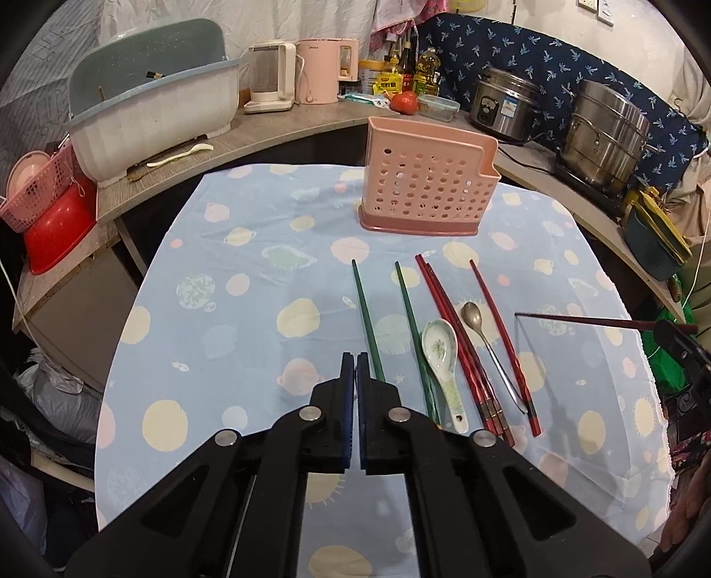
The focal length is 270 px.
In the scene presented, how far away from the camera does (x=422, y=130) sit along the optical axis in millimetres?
315

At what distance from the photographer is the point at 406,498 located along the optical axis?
0.17m

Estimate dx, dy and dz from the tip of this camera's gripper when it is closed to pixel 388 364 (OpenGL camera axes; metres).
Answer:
(0.031, -0.037, -0.122)

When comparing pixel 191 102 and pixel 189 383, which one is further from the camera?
pixel 191 102

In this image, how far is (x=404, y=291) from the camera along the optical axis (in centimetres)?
30.9

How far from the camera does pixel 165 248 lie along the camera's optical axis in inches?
12.36

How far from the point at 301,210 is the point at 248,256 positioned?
0.11 m

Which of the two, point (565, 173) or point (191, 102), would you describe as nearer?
point (191, 102)

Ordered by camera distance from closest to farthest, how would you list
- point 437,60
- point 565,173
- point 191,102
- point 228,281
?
point 228,281 → point 191,102 → point 565,173 → point 437,60

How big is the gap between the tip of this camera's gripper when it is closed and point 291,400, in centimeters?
12.4

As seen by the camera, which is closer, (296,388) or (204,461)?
(204,461)

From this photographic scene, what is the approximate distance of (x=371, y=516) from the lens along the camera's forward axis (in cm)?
16.0

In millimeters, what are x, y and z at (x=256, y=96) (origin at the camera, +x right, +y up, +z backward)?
(-292, 562, -615)

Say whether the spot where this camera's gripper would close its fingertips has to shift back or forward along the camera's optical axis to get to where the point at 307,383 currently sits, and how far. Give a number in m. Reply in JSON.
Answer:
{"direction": "forward", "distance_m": 0.102}

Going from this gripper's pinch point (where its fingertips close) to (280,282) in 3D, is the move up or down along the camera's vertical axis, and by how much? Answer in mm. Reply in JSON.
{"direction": "up", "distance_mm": 41}

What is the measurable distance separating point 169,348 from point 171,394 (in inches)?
2.04

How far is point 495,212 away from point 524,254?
0.353 ft

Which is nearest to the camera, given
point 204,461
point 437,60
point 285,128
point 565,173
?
point 204,461

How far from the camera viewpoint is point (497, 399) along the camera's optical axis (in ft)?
0.74

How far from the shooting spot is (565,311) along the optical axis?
30.0 centimetres

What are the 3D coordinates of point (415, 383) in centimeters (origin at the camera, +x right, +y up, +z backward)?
(5.5, -8.9, -24.1)

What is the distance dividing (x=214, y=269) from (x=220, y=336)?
0.10 meters

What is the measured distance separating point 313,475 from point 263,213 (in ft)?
1.12

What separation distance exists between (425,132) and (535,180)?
17.97 inches

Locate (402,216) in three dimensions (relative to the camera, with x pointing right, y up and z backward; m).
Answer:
(0.063, 0.098, -0.359)

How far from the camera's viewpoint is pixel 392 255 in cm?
34.7

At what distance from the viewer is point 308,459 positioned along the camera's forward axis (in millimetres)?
61
